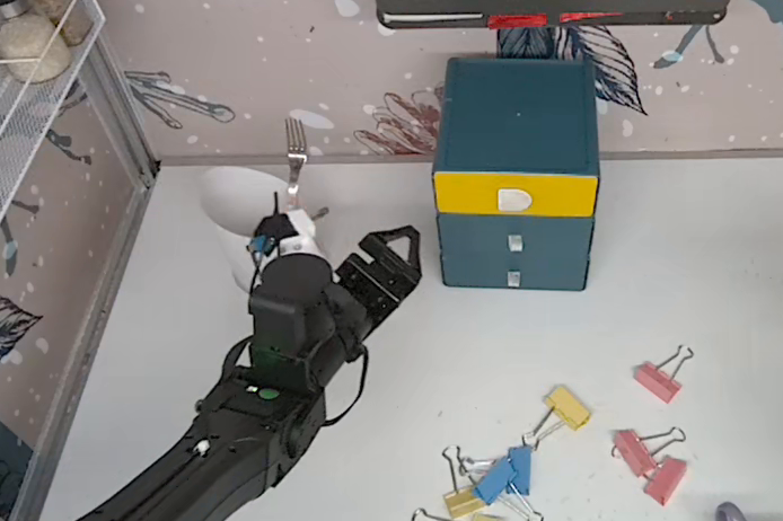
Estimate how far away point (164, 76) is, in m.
1.173
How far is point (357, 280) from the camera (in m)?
0.755
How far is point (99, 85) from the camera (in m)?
1.138
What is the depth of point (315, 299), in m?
0.651
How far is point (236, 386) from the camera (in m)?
0.657
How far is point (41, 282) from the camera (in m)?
1.013
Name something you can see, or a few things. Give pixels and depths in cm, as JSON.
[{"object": "teal lower drawer", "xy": [482, 249], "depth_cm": 98.5}, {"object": "blue binder clip", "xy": [501, 471], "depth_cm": 90.5}, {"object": "yellow top drawer", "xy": [451, 193], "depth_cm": 93.2}, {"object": "teal drawer cabinet", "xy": [517, 182], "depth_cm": 94.0}, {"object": "yellow binder clip small", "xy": [462, 497], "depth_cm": 89.5}]
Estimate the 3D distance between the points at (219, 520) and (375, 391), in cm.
42.1
